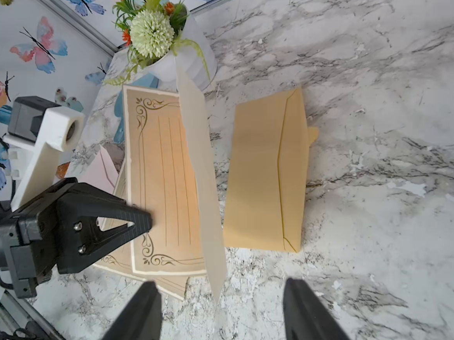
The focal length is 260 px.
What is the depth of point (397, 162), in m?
0.283
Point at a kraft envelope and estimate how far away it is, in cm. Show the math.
Position in the image: (274, 138)
Edges: (263, 249), (279, 92)
Size in the image = √((279 − 263)² + (249 − 92)²) = 158 px
Real size ≈ 21.2 cm
Distance = focal length × real size ÷ size in the image = 260 × 21.2 ÷ 158 = 34.9 cm
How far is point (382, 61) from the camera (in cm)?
33.5
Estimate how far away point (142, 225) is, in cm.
23.0
